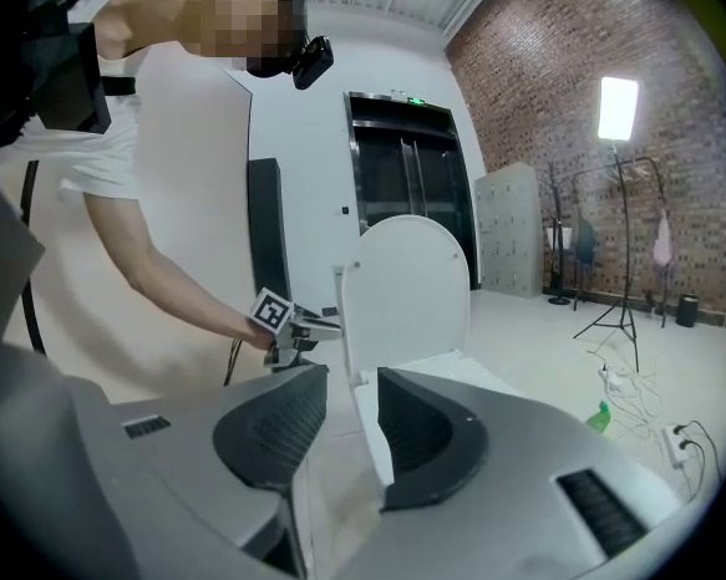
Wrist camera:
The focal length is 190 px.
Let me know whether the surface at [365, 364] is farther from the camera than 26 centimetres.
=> yes
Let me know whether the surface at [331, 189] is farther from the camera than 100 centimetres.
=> yes
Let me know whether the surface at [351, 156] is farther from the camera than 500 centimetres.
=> no
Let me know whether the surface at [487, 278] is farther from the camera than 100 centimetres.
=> yes
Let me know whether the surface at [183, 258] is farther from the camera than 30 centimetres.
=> yes
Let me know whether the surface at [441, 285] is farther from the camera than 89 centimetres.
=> no
